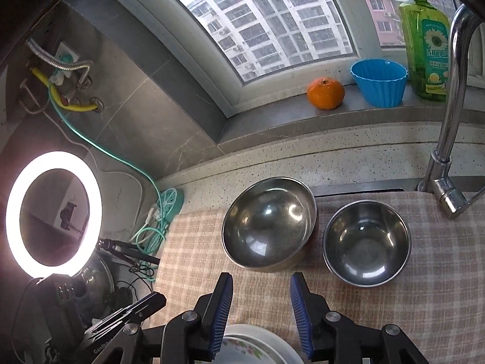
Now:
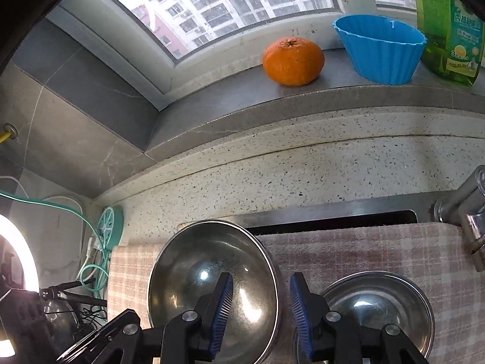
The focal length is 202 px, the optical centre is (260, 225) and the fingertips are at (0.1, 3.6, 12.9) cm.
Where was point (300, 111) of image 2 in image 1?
[329, 125]
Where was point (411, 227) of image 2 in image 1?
[398, 193]
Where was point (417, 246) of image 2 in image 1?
[402, 204]
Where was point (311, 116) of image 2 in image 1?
[336, 129]
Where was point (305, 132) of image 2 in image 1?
[333, 140]
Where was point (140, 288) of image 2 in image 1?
[200, 242]
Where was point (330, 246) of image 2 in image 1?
[346, 202]
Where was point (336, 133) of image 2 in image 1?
[353, 141]
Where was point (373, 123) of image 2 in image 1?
[377, 134]
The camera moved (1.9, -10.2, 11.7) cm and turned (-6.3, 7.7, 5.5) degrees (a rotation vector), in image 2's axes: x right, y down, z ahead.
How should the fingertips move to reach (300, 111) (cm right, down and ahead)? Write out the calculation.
Same point in image 1: (329, 125)
Lens distortion: too large to triangulate
Depth ≈ 22.4 cm
Right of the camera ≈ 5.0 cm
Down from the camera ≈ -14.6 cm
Offset = (right, down, depth) - fingertips = (5.0, -14.6, 22.4) - (0.1, 3.6, 12.9) = (4.9, -18.2, 9.5) cm
Between the fingers? no
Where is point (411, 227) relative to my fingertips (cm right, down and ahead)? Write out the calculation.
Same point in image 1: (398, 193)
Lens distortion: too large to triangulate
Depth ≈ 16.5 cm
Right of the camera ≈ 15.5 cm
Down from the camera ≈ 0.1 cm
Offset = (right, down, depth) - fingertips = (15.5, 0.1, 16.5) - (0.1, 3.6, 12.9) = (15.4, -3.5, 3.6) cm
Between the fingers? no
